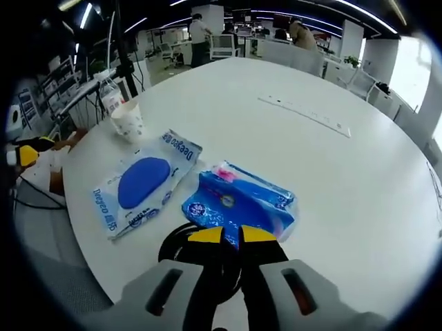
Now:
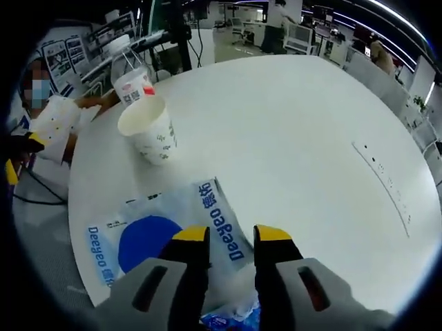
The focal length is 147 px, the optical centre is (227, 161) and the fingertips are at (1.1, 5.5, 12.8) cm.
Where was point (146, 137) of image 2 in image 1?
[130, 117]
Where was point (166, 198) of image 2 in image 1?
[145, 149]
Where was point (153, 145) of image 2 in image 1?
[134, 123]
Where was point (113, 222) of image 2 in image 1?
[112, 178]
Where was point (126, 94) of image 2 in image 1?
[111, 105]
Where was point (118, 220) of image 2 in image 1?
[115, 175]
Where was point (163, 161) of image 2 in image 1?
[138, 137]
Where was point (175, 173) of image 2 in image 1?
[147, 140]
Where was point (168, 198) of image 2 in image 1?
[146, 149]
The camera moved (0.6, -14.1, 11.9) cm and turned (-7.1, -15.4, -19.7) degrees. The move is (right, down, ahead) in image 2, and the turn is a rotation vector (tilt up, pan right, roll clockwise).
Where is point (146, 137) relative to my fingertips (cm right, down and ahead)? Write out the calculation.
Same point in image 1: (130, 117)
Lens distortion: too large to triangulate
Estimated depth: about 13.6 cm
Right of the camera: about -8.6 cm
Down from the camera: about -2.6 cm
Offset = (right, down, depth) - fingertips = (-8.6, -2.6, 13.6) - (1.1, 5.5, 12.8) = (-9.7, -8.1, 0.8) cm
If I closed now, would that point be between the fingertips? no
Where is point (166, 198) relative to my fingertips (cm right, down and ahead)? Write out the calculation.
Same point in image 1: (145, 149)
Lens distortion: too large to triangulate
Estimated depth: about 16.0 cm
Right of the camera: about -7.2 cm
Down from the camera: about 4.3 cm
Offset = (right, down, depth) - fingertips = (-7.2, 4.3, 16.0) - (1.1, 5.5, 12.8) = (-8.3, -1.2, 3.2) cm
If I closed now, would that point be between the fingertips? no
